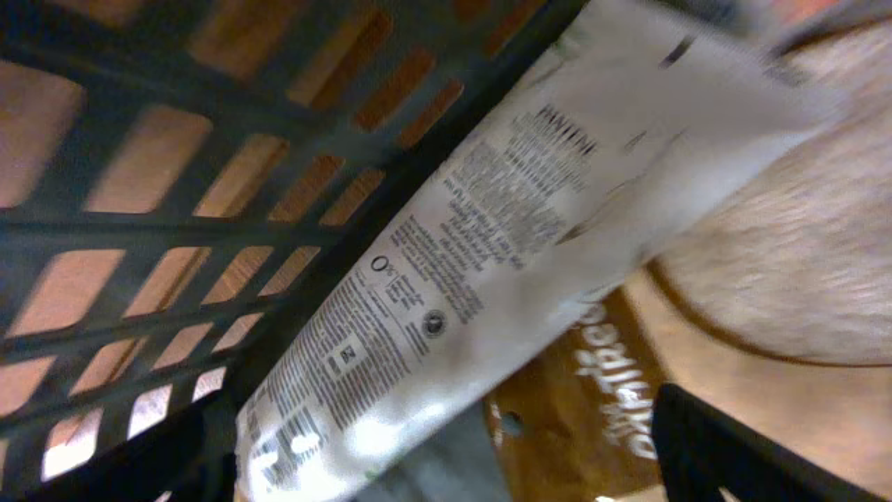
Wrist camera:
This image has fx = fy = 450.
Left or right: which way must the jaws travel to line up with the packet located at (x=648, y=116)? Format: JSON
Answer:
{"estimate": "right"}
Looking at this wrist-camera photo, should the end effector go up or down to be pointed right at the packet located at (x=648, y=116)? Format: JSON
Answer:
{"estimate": "up"}
Forward distance along the approach axis, fingertips to the packet located at (x=648, y=116)? (Unit: inches) Format: JSON
Answer:
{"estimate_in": 1.4}
